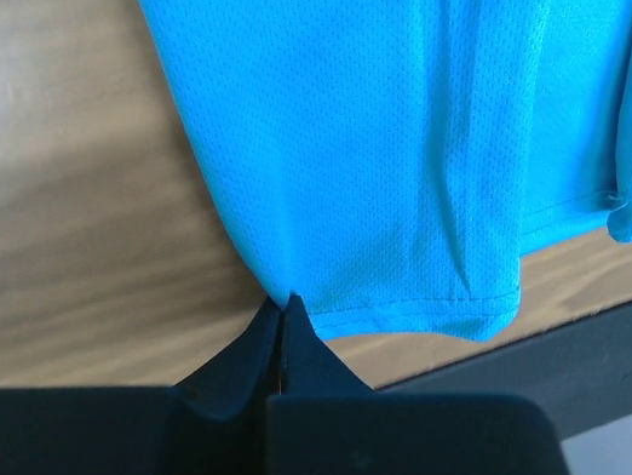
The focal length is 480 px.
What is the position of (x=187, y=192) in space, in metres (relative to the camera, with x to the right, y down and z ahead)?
(-0.033, -0.011, 0.119)

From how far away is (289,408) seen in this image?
3.3cm

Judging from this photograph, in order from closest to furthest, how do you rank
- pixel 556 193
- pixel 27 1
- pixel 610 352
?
pixel 27 1 < pixel 556 193 < pixel 610 352

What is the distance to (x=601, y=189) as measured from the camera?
15.2cm

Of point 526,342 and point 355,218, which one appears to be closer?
point 355,218

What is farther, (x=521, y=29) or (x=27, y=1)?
(x=521, y=29)

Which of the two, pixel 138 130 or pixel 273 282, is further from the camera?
pixel 273 282

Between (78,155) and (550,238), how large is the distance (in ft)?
0.473

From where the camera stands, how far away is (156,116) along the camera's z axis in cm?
10.6

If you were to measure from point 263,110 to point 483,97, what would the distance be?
0.053m

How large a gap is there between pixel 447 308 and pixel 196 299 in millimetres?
76

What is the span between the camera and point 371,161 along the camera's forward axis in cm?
12.2

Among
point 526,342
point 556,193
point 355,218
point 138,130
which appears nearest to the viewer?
point 138,130

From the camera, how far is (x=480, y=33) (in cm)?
10.8

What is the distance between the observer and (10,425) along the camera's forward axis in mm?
32

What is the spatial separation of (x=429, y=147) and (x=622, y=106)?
62mm

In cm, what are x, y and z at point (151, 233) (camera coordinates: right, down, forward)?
(-4.3, -0.1, 12.4)

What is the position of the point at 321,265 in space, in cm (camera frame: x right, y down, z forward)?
(0.1, 0.8, 13.5)

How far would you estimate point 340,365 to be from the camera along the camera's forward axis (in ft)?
0.295

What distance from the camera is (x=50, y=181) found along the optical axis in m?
0.107

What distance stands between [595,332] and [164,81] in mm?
226

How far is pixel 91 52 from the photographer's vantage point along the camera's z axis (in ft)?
0.307

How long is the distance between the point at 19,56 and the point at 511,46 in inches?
4.11
